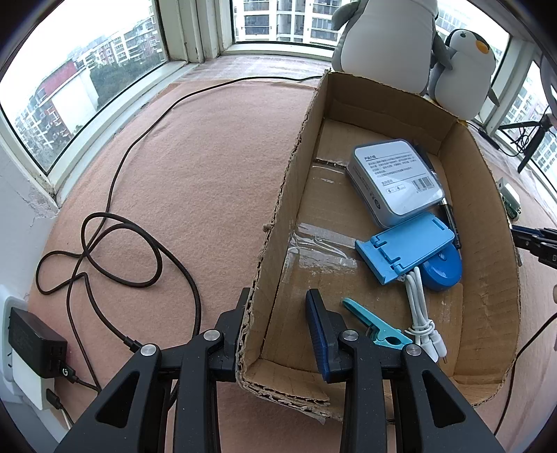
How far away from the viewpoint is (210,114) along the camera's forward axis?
22.6cm

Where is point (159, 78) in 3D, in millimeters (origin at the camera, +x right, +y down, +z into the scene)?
(-233, -306, 280)

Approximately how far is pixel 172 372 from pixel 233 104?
285mm

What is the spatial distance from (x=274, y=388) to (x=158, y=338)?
0.330 feet

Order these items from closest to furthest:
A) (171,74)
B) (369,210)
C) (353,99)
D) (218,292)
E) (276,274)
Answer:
(276,274) < (218,292) < (369,210) < (353,99) < (171,74)

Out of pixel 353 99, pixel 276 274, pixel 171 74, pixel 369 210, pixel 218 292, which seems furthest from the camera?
pixel 171 74

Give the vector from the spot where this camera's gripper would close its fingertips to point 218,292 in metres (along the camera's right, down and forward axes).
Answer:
(-0.041, 0.002, 0.006)

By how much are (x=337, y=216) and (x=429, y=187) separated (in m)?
0.09

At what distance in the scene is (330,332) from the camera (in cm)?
8.3

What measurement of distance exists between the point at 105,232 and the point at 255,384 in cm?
16.4

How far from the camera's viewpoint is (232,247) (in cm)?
15.0

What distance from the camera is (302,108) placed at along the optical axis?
0.23 metres

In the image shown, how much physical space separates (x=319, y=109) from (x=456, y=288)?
19.3 cm

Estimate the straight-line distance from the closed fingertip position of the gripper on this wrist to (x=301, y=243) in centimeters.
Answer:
3.8

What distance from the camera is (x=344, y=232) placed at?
0.498ft

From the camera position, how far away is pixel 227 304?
0.436 ft

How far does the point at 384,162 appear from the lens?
5.91 inches

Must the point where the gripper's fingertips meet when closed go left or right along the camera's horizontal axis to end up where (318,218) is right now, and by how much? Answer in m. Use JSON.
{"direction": "right", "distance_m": 0.029}

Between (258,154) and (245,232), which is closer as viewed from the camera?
(245,232)

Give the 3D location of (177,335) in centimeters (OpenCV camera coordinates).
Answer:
(-6.9, 6.6, 12.2)

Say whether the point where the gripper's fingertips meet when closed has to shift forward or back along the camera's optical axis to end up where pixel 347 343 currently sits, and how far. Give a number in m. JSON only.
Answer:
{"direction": "back", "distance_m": 0.057}

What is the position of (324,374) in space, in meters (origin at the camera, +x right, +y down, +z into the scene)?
(0.017, 0.051, 0.067)

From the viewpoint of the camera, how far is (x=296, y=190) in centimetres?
13.3

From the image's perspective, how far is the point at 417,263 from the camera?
12.2 cm

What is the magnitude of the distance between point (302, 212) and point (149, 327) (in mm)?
142

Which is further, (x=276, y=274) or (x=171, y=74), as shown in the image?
(x=171, y=74)

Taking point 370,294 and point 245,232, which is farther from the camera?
point 245,232
